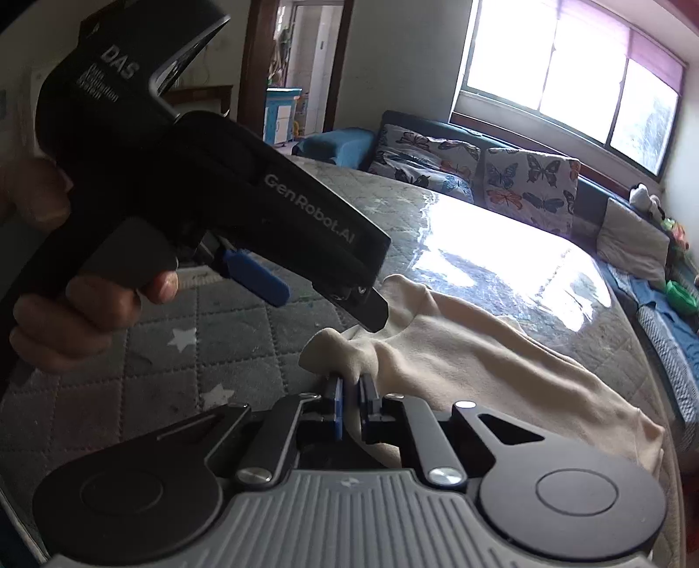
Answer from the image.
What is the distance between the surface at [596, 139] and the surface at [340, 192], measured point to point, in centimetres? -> About 285.0 cm apart.
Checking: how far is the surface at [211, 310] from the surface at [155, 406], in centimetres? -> It's about 9.8 cm.
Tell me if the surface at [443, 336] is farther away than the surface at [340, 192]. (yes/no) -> no
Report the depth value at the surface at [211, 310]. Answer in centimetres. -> That's 24.9 cm.
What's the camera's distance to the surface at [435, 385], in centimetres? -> 17.2 cm, roughly.
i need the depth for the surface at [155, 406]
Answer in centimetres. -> I'd say 17.3 cm.
